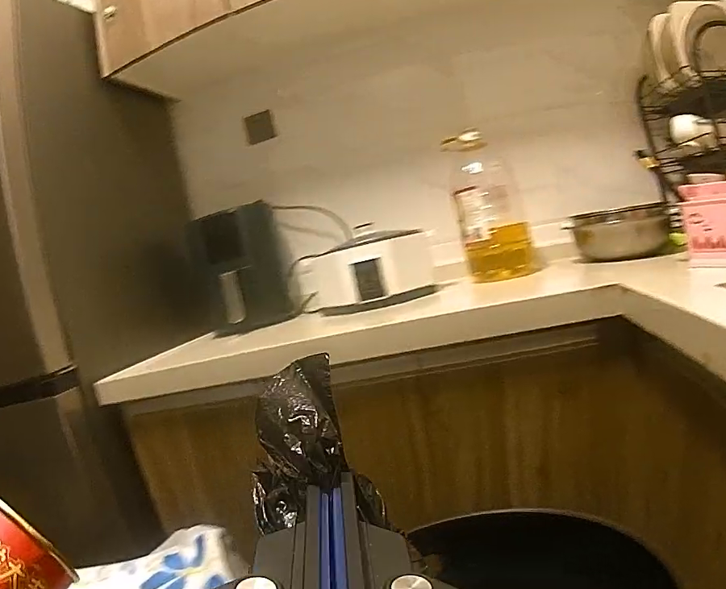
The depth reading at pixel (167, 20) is 1.002m.
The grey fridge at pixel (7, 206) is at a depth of 0.759m.
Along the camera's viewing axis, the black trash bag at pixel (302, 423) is 0.117m out.
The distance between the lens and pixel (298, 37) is 1.202m.
